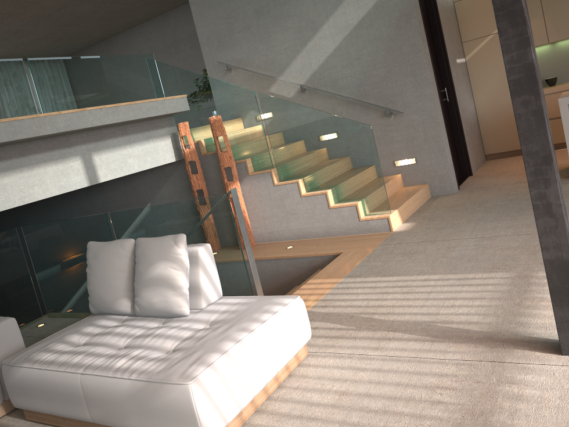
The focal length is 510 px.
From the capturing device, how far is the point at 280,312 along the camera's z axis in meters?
2.89

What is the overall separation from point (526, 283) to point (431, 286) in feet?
2.06

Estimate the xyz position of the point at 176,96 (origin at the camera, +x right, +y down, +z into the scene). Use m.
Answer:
(-1.31, -1.40, 6.09)

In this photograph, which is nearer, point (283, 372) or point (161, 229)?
point (283, 372)

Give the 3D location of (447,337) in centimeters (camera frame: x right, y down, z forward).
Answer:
(91, 69, 294)

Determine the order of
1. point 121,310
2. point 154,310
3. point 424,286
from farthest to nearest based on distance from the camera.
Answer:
point 424,286, point 121,310, point 154,310

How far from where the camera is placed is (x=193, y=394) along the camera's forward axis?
229cm

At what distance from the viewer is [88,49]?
1272 centimetres

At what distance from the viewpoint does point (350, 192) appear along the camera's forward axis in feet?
18.2

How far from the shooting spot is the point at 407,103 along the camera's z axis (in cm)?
628

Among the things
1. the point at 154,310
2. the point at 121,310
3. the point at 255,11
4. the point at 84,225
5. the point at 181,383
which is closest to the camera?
the point at 181,383

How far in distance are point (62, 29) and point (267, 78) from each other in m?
5.88

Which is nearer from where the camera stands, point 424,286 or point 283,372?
point 283,372

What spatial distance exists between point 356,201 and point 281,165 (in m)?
0.98

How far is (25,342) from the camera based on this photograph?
476cm

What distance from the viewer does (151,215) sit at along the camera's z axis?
416 centimetres

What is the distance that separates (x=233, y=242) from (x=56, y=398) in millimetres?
1475

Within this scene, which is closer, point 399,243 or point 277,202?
point 399,243

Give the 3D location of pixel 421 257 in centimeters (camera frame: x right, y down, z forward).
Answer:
(115, 37, 434)

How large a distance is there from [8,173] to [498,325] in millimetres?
4207

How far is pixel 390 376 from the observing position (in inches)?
107

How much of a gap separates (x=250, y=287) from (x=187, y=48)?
862 centimetres

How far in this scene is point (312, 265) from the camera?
17.4 ft
